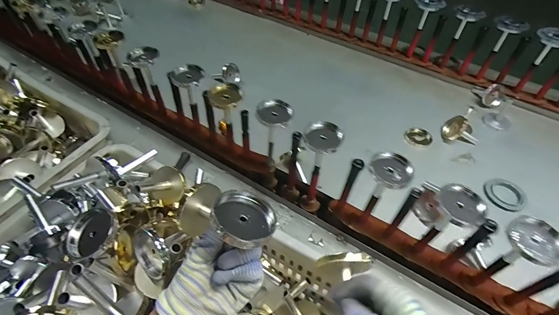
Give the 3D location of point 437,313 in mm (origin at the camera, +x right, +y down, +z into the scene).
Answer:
(259, 254, 499)

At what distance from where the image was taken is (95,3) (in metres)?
1.256

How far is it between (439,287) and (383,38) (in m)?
0.762

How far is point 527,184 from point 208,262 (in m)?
0.750

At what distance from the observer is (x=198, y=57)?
1439 millimetres

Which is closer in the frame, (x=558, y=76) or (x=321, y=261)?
(x=321, y=261)

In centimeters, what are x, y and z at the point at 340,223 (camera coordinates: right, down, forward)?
(11.8, 12.9, 59.6)

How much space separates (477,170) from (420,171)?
14.0 cm

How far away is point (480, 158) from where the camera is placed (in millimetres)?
735

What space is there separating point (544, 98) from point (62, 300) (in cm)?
112.0

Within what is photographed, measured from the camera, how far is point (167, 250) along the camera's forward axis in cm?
36.3

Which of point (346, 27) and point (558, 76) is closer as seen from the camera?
point (558, 76)

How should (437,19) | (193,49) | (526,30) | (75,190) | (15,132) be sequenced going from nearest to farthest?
(75,190) → (15,132) → (526,30) → (437,19) → (193,49)

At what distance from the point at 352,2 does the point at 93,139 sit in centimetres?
84.0

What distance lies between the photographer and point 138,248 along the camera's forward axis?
15.41 inches

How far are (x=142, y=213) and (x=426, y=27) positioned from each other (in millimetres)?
896

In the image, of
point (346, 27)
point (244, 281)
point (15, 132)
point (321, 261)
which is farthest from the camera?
point (346, 27)

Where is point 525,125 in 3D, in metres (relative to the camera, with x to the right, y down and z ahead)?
(0.651, -0.085, 0.808)

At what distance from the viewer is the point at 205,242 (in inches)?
12.50

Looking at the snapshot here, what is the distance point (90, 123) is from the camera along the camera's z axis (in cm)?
71.7

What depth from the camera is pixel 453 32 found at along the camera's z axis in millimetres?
855

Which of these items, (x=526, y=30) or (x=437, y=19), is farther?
(x=437, y=19)

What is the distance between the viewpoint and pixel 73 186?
1.648 ft
